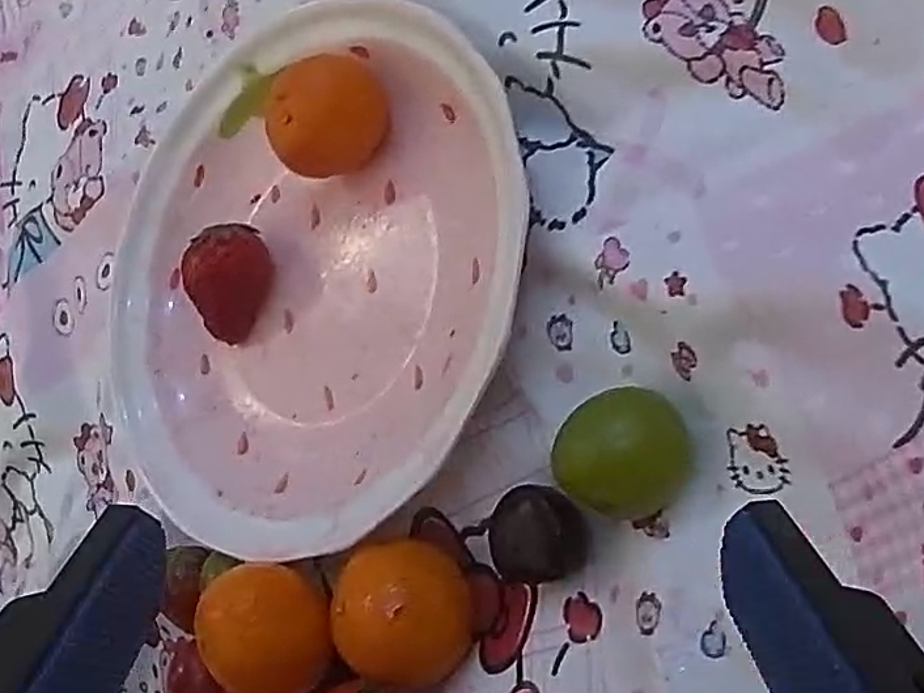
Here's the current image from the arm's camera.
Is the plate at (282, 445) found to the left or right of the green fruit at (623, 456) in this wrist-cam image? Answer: left
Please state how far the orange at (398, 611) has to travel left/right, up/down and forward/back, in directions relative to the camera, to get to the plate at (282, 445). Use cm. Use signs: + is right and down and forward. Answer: [-4.6, -3.1, +7.9]
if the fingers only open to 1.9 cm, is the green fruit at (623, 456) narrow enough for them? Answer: No.
